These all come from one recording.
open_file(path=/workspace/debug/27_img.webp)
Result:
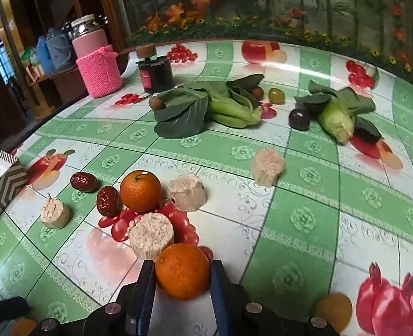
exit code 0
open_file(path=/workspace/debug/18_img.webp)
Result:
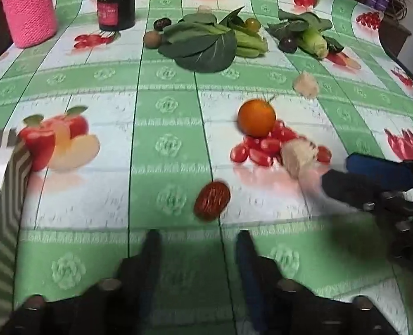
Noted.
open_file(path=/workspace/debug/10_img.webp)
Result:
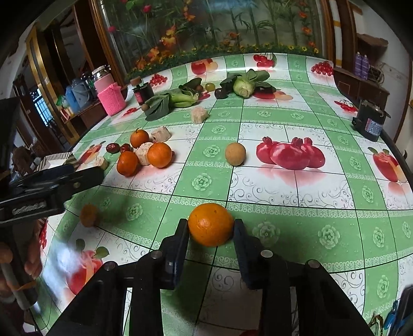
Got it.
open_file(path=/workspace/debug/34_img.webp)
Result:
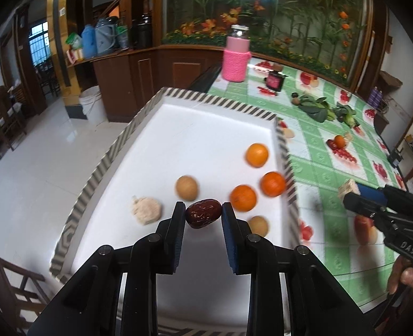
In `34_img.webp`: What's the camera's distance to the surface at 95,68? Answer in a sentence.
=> The surface at 95,68 sits about 101.3 cm away.
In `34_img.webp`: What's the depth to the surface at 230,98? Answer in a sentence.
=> It's about 37.8 cm away.
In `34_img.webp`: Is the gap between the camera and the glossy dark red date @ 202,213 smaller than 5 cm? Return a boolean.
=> false
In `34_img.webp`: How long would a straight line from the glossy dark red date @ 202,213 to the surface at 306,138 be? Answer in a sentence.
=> I get 30.5 cm.
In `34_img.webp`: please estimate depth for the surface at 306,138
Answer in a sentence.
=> That's 30.2 cm.
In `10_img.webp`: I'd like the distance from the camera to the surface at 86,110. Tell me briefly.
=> Roughly 112.1 cm.
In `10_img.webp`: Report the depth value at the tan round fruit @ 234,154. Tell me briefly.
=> 16.1 cm, roughly.
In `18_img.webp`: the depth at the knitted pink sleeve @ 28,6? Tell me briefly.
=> About 23.7 cm.
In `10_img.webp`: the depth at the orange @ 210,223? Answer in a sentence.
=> The camera is 10.7 cm from the orange @ 210,223.
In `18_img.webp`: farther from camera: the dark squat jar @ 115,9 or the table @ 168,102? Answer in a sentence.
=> That would be the dark squat jar.
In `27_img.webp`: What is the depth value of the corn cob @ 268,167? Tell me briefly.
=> 16.7 cm, roughly.
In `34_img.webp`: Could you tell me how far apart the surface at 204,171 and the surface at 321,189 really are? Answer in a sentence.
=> I'd say 19.2 cm.
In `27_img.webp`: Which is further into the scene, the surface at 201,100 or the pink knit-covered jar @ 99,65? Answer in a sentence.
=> The pink knit-covered jar @ 99,65 is more distant.
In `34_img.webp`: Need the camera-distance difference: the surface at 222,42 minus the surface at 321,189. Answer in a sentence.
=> Depth difference is 77.7 cm.
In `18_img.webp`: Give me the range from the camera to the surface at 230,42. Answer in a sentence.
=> The surface at 230,42 sits about 26.3 cm away.
